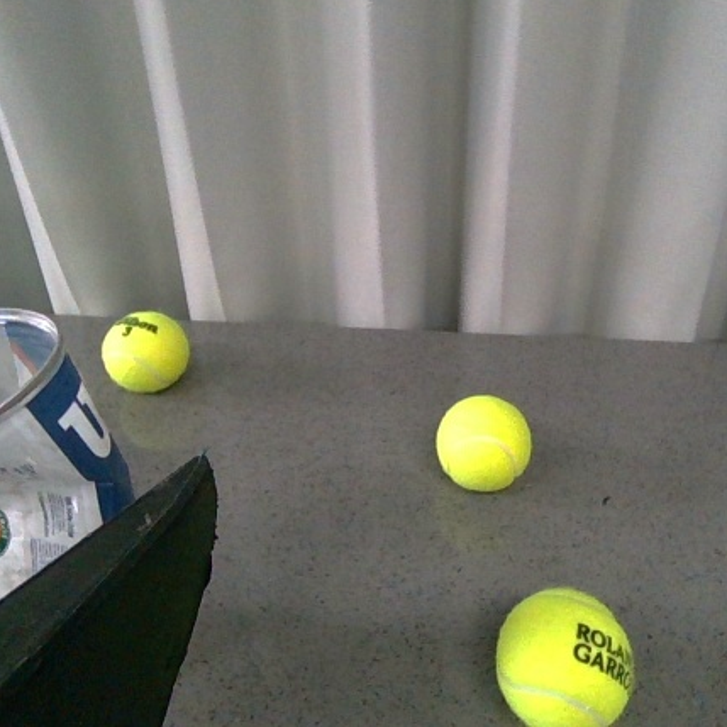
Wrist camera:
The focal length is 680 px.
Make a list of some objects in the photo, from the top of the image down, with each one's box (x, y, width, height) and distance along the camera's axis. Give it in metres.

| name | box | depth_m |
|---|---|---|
| yellow tennis ball | [102, 312, 88, 81] | 0.553 |
| yellow tennis ball | [436, 395, 96, 96] | 0.460 |
| yellow tennis ball | [497, 588, 138, 139] | 0.307 |

